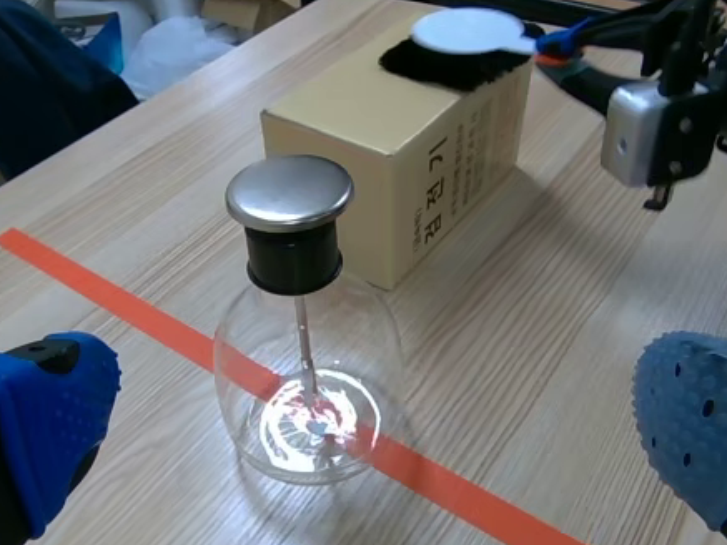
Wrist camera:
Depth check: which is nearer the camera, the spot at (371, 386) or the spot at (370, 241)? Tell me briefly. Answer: That would be the spot at (371, 386).
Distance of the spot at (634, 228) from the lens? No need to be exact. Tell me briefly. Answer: The spot at (634, 228) sits about 464 mm away.
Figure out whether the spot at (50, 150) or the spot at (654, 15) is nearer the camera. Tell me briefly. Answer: I'd say the spot at (654, 15).
